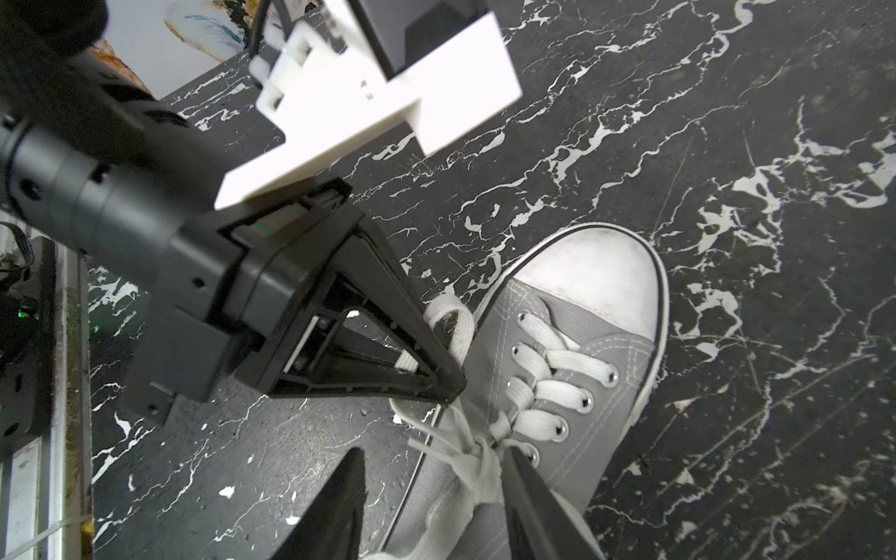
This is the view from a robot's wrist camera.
(1) If I widen the canvas only on the side opposite where the white toe cap at (595, 267) lies relative to the gripper, do I extend the left or right edge?
Solution: Left
(2) Which side of the frame, left or right, is free of the white toe cap at (595, 267)?
Solution: Left
(3) Which way, right or left, should a helper shove the shoe, as seen by the camera, so the gap between it and the gripper shrinks?
Solution: Left
